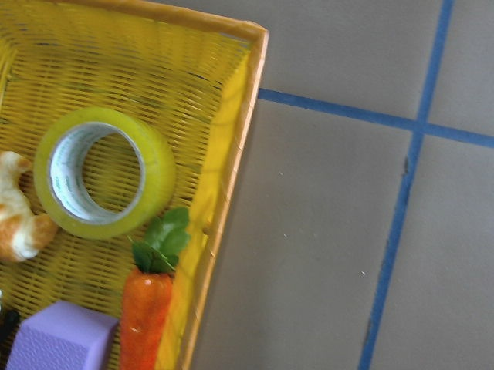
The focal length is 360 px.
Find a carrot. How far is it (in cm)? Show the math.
Pixel: (147, 297)
Edges: (125, 281), (171, 293)
Size in the image = √((171 − 125)² + (293 − 281)²) = 48 px
Physical size ≈ 4.0 cm
Depth = focal length × physical size ÷ size in the image = 360 × 4.0 ÷ 48 = 30.0 cm
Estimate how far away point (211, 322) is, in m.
0.336
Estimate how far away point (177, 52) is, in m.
0.318
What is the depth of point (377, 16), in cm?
32.9
